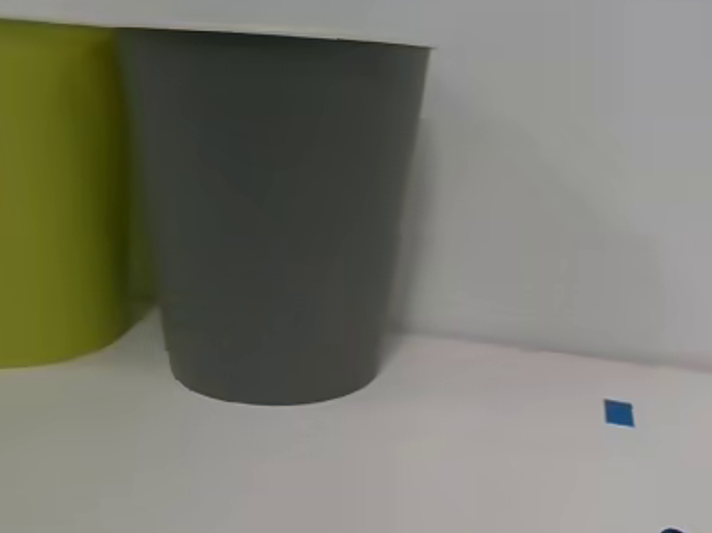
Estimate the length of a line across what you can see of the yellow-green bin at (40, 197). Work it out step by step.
Real span ≈ 22.5 cm
Opposite edges: (43, 24), (43, 362)
Span in the image = 362 - 24 = 338 px
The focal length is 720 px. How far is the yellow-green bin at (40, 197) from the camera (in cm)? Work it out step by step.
Distance = focal length × real span / span in the image = 720 × 22.5 / 338 = 47.9 cm
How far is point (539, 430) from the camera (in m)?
0.47
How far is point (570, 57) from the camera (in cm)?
51.3
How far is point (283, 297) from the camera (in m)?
0.44
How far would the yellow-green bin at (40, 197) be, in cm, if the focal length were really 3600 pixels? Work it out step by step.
Distance = focal length × real span / span in the image = 3600 × 22.5 / 338 = 239.6 cm
